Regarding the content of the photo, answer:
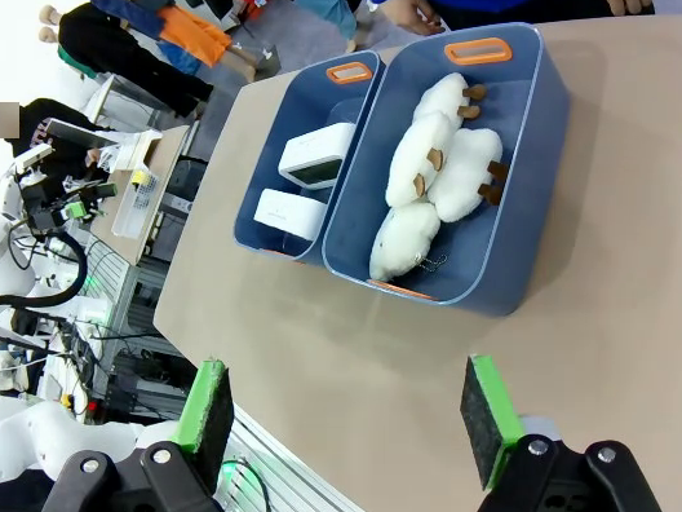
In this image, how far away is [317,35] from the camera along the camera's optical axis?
2.84 meters

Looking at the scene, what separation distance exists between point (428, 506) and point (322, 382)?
0.21 m

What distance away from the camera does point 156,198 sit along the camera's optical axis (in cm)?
176.3

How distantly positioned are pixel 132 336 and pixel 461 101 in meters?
1.75

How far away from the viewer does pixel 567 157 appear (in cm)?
42.1

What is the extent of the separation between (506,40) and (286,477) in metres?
0.75

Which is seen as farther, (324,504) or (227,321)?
(227,321)

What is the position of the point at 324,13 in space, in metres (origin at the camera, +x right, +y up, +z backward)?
(-0.079, 1.282, -2.270)

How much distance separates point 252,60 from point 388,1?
279.6cm

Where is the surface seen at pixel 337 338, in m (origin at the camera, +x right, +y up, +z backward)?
(-0.004, -0.101, -0.575)

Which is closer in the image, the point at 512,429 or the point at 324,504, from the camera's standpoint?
the point at 512,429

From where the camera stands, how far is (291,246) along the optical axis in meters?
0.69

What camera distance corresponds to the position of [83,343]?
5.975ft

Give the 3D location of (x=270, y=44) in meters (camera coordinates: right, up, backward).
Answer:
(-0.533, 1.622, -3.342)

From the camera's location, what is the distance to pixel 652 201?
1.137ft

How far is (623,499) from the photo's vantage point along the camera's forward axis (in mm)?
76

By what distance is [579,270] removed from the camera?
384 millimetres

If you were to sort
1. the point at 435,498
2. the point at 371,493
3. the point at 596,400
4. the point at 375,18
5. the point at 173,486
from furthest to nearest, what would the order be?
the point at 375,18 → the point at 371,493 → the point at 435,498 → the point at 596,400 → the point at 173,486

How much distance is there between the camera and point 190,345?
0.85m

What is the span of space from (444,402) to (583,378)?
5.58 inches

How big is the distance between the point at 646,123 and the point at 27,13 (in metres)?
5.45

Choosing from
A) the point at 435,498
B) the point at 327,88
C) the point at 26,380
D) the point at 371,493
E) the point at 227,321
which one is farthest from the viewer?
the point at 26,380

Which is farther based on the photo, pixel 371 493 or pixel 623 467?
pixel 371 493
